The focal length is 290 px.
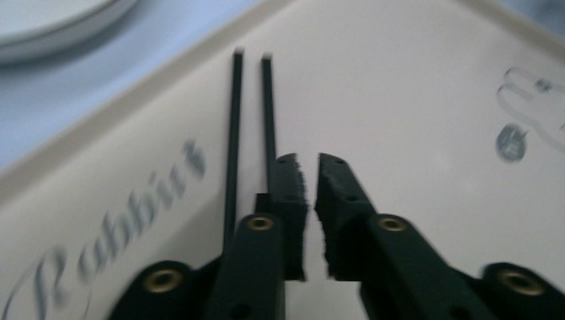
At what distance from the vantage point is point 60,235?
0.12 m

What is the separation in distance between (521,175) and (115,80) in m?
0.25

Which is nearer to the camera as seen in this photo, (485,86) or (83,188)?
(83,188)

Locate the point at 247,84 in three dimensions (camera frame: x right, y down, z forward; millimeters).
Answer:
(-22, -46, 176)

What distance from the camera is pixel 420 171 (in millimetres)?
166

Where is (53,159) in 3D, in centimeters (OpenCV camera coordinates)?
(-10.7, 0.0, 13.4)

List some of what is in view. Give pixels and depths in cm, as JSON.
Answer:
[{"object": "saucer", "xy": [47, 27], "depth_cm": 13.3}, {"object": "tray", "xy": [400, 80], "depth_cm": 19.6}, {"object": "chopsticks", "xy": [235, 120], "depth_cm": 16.2}]

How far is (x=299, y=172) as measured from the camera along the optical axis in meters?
0.09

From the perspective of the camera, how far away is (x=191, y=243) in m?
0.13

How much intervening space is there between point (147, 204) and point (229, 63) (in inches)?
3.85

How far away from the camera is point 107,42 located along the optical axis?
0.18m

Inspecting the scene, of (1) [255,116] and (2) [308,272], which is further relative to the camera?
(1) [255,116]

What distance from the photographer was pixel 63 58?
166 mm

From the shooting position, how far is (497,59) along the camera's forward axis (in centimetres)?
22.1

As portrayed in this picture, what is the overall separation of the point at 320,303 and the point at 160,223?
0.08m

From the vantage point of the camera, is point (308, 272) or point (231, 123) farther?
point (231, 123)

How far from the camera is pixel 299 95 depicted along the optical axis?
17.8cm

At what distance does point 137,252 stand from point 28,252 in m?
0.04
